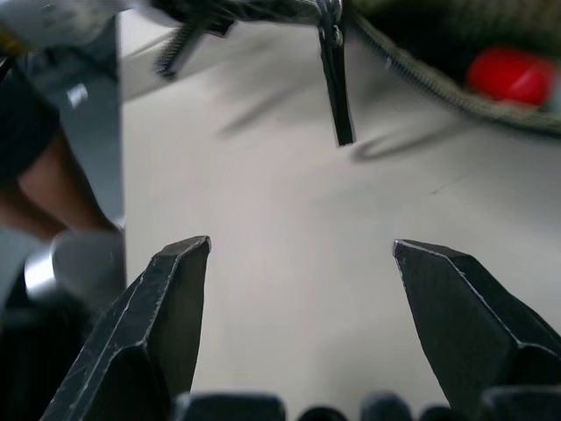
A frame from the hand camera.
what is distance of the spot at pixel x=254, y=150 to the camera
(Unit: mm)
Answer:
217 millimeters
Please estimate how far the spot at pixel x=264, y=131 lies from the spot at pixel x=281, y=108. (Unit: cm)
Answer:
2.1 centimeters
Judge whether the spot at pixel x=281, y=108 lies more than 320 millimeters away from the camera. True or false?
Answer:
false
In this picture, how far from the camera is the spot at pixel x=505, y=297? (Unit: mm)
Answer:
66 millimeters
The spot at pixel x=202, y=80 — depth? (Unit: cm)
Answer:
27.0 centimeters
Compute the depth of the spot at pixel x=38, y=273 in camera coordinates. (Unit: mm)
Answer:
336 millimeters
